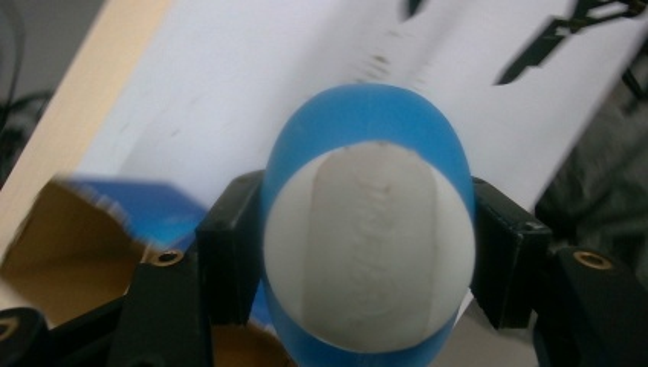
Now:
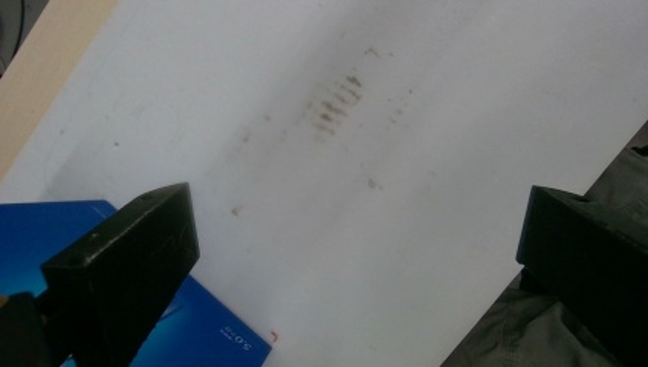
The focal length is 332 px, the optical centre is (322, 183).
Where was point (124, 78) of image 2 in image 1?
[178, 74]
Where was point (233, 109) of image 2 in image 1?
[278, 92]
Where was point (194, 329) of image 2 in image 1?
hidden
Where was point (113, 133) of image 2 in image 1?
[172, 123]
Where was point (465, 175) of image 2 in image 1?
[480, 128]
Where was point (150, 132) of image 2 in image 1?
[205, 118]
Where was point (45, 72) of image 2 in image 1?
[100, 77]
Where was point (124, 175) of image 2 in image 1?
[185, 158]
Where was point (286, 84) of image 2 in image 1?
[323, 67]
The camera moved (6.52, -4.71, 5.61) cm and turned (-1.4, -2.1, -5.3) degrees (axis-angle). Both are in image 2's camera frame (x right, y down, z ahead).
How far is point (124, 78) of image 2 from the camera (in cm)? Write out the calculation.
Same point in image 1: (178, 74)
Lens distortion: small
Without the rotation = (178, 74) rotated by (1.4, 2.1, 5.3) degrees = (202, 54)
Shift in x = 202 - 124 = 78 px
Pixels from centre = 202 - 322 = -120 px
Depth = (focal length * move right - pixels from centre * move ahead) / shift = (332 * 6.52 - (-120) * 5.61) / 78 = (2164.64 - (-673.2)) / 78 = 2837.84 / 78 = 36.4 cm
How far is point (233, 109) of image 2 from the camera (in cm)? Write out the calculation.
Same point in image 1: (278, 92)
Lens distortion: small
Without the rotation = (278, 92) rotated by (1.4, 2.1, 5.3) degrees = (299, 80)
Shift in x = 299 - 233 = 66 px
Pixels from centre = 299 - 322 = -23 px
Depth = (focal length * move right - pixels from centre * move ahead) / shift = (332 * 6.52 - (-23) * 5.61) / 66 = (2164.64 - (-129.03)) / 66 = 2293.67 / 66 = 34.8 cm
